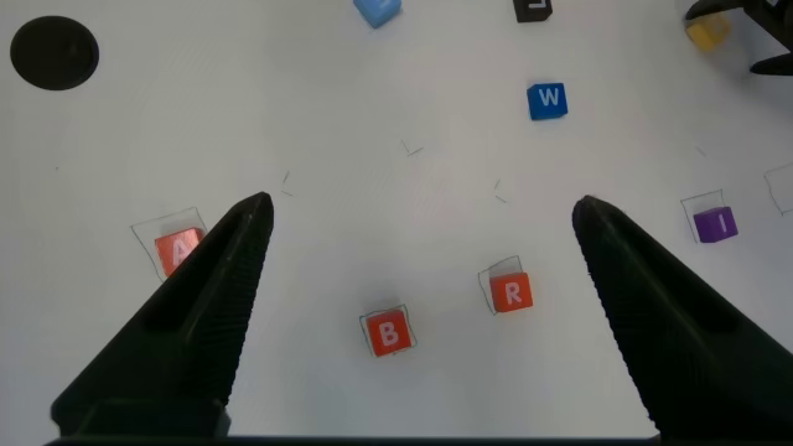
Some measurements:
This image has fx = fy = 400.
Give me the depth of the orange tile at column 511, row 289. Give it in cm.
33.9
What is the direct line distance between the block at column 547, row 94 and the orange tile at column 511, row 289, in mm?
178
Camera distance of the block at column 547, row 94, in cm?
36.0
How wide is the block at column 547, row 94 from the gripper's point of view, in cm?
3.3
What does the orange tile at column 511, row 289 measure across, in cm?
3.3
